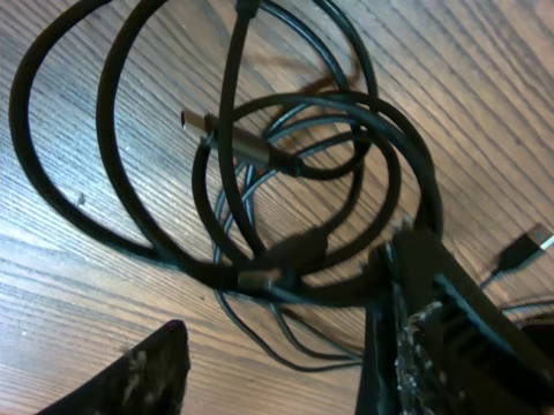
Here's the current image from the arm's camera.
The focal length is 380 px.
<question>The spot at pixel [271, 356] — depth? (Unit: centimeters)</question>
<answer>30.2 centimeters</answer>
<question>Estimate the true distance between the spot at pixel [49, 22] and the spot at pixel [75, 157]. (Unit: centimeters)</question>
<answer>6.1 centimeters</answer>
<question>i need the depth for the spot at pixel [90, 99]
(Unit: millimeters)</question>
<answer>175 millimeters</answer>
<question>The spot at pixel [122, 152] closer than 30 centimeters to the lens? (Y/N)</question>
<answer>Y</answer>
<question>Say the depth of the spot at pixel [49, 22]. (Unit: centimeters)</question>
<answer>15.6 centimeters</answer>
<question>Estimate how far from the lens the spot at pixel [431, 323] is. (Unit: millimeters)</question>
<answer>99 millimeters</answer>
